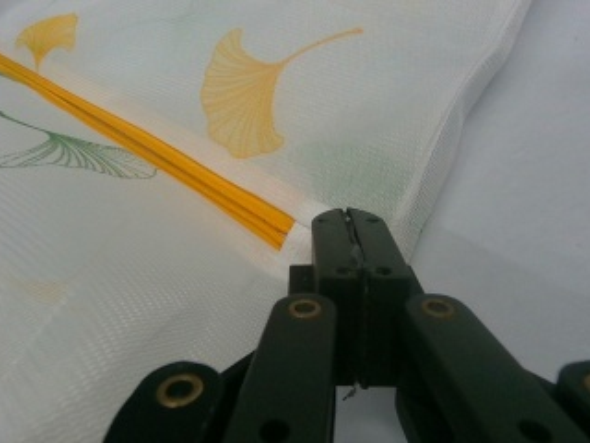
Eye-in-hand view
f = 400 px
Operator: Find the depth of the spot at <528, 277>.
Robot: 4.4 in.
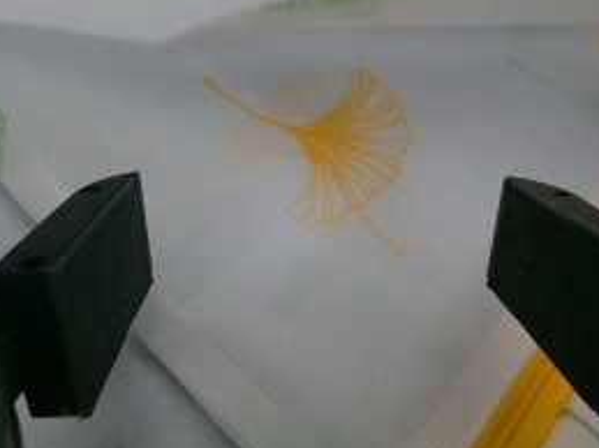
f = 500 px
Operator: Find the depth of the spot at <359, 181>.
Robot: 5.3 in.
